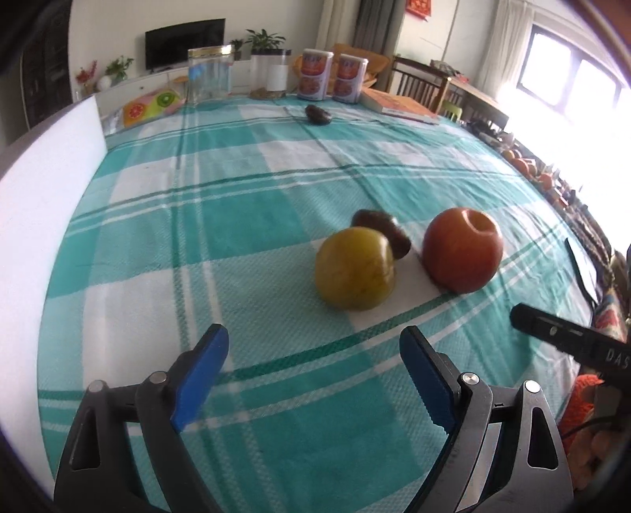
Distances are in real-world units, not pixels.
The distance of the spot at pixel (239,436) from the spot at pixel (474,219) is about 20.3 centimetres.
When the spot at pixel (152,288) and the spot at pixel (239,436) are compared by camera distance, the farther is the spot at pixel (152,288).
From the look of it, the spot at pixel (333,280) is 12.8 centimetres from the camera.
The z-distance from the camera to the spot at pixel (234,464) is 8.4 centimetres.
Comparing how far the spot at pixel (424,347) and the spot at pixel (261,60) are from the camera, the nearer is the spot at pixel (424,347).
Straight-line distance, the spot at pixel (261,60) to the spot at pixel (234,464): 57.1 centimetres.
